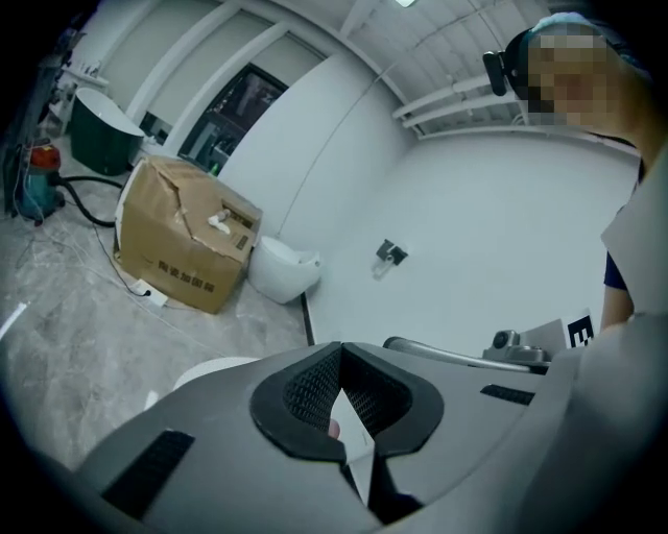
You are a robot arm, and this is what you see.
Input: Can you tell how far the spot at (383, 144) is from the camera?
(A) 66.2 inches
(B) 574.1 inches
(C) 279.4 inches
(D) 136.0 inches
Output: (A) 66.2 inches
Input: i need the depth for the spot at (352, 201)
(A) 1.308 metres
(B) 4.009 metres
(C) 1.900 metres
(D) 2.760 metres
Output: (C) 1.900 metres
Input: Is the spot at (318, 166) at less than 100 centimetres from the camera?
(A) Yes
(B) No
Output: (B) No
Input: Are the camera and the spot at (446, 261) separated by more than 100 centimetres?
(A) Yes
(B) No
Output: (B) No
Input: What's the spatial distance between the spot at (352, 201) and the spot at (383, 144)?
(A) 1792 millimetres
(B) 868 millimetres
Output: (B) 868 millimetres
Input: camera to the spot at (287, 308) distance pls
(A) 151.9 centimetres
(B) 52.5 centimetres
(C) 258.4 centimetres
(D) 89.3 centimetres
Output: (A) 151.9 centimetres
